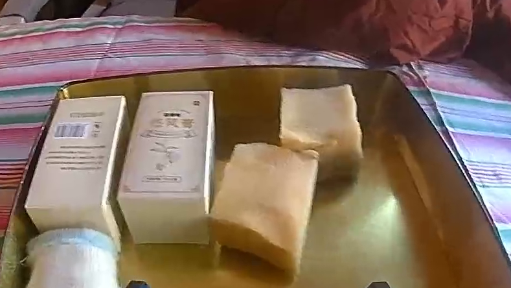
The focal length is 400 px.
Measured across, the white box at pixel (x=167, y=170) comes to 0.054 m.
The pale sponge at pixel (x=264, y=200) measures 0.056 m across.
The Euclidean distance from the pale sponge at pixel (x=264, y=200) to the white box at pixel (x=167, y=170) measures 0.060 m.
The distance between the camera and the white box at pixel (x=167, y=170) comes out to 0.230 m.
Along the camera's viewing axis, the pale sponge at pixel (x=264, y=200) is 0.234 m out.
